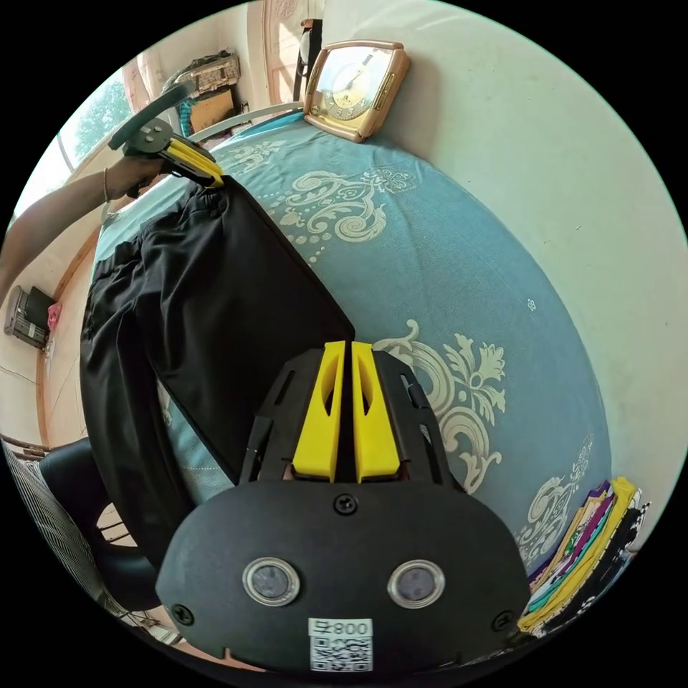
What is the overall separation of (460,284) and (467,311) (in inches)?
2.16

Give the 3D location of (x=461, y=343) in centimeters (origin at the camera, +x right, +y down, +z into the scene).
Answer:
(18.7, -0.9, 29.3)

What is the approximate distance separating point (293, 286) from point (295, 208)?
0.691 feet

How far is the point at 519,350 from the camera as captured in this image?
0.293 metres

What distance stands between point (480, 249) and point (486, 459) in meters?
0.414

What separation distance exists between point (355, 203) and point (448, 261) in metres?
0.228

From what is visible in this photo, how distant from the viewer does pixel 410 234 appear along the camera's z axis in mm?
345

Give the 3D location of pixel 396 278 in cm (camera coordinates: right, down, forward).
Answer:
(8.4, -11.8, 31.7)

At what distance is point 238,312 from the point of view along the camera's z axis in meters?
0.275

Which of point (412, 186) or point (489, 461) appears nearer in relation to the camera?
point (489, 461)

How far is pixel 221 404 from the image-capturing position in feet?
0.787

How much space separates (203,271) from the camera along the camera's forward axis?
0.282m

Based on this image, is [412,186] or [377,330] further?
[412,186]

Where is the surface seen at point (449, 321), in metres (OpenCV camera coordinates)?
(0.169, -0.046, 0.301)

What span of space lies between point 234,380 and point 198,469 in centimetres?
16.1

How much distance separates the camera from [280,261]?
0.302 metres

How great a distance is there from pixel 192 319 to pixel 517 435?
583 millimetres

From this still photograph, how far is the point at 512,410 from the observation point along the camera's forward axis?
0.267 m

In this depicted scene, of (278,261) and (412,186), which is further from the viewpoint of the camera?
(412,186)

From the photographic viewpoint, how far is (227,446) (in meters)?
0.225

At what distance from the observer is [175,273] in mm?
279
